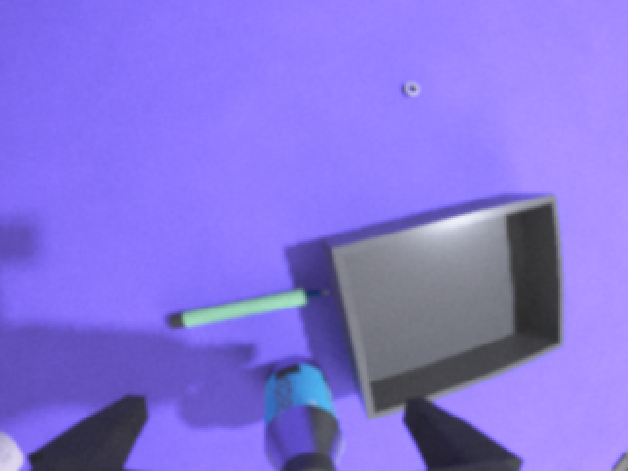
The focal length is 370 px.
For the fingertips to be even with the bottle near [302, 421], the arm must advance 0.036 meters.
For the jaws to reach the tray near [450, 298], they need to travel 0.131 meters right, 0.016 meters up and 0.119 meters forward.
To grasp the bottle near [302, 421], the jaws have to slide right.
